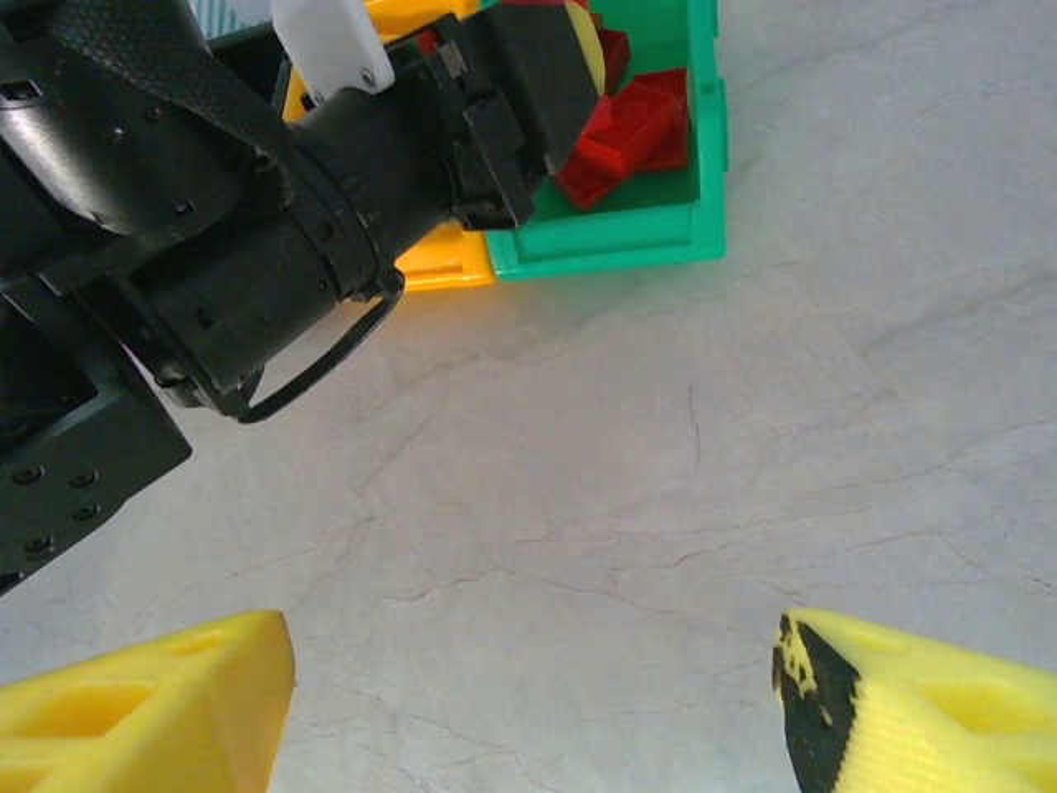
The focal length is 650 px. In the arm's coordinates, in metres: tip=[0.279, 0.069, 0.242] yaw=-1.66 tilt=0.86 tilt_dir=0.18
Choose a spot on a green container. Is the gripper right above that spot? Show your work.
Green container: at (661, 248)
Going straight down, the gripper lands at: (678, 641)
Offset right in the picture ~ 0.012 m (measured in the arm's xy plane; from this camera angle, the point appears left of the landing spot)
Offset up in the picture ~ 0.184 m
Picture right, in the arm's axes = (cos(yaw), sin(yaw)) = (cos(-1.66), sin(-1.66)) = (-0.089, -0.996)
Picture up, in the arm's axes = (-sin(yaw), cos(yaw)) = (0.996, -0.089)
Move = offset right * picture right + offset up * picture up = 0.012 * (-0.089, -0.996) + 0.184 * (0.996, -0.089) = (0.182, -0.028) m
Target = tip + move = (0.279, 0.069) + (0.182, -0.028) = (0.461, 0.041) m
Length of the move = sqrt(0.182**2 + (-0.028)**2) = 0.184 m
Lined up (within 0.02 m)? 0.184 >= 0.02, so no
